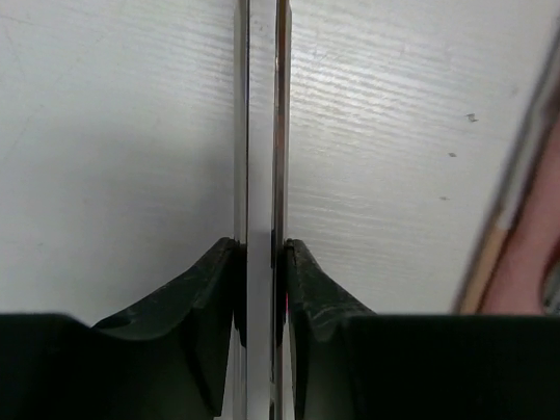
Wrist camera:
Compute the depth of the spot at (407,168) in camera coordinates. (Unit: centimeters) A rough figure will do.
17 centimeters

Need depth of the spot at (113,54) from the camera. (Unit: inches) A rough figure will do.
6 inches

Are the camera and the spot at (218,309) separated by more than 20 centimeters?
No

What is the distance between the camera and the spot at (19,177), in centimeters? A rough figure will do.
16 centimeters

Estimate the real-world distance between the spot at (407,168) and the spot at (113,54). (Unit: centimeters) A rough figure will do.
12 centimeters

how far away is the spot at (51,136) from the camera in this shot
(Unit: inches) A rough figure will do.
6 inches

